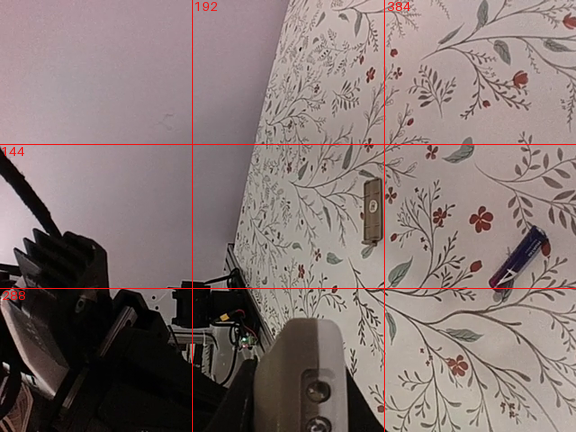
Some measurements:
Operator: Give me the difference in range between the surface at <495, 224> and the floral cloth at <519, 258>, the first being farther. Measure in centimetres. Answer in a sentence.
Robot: The depth offset of the surface at <495, 224> relative to the floral cloth at <519, 258> is 2.5 centimetres.
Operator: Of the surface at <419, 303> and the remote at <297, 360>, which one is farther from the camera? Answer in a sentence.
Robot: Of the remote at <297, 360> and the surface at <419, 303>, the one with the larger depth is the surface at <419, 303>.
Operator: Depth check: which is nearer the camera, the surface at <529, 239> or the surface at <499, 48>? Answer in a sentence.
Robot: Between the surface at <529, 239> and the surface at <499, 48>, the one that comes first in depth is the surface at <529, 239>.
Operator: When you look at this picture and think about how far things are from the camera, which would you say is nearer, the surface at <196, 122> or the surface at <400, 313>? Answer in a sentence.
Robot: The surface at <196, 122> and the surface at <400, 313> differ in depth, and the closer of them is the surface at <400, 313>.
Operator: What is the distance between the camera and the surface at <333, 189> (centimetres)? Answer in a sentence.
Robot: The surface at <333, 189> appears at a camera distance of 34.1 centimetres.
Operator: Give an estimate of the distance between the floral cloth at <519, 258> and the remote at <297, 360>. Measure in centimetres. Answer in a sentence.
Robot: The remote at <297, 360> lies at a distance from the floral cloth at <519, 258> of about 14.1 centimetres.
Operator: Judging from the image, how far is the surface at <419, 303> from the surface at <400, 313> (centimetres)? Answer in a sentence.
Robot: The surface at <419, 303> and the surface at <400, 313> are 2.2 centimetres apart.
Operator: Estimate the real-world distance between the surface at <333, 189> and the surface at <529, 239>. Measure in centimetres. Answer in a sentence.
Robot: The vector from the surface at <333, 189> to the surface at <529, 239> has a length of 23.1 centimetres.
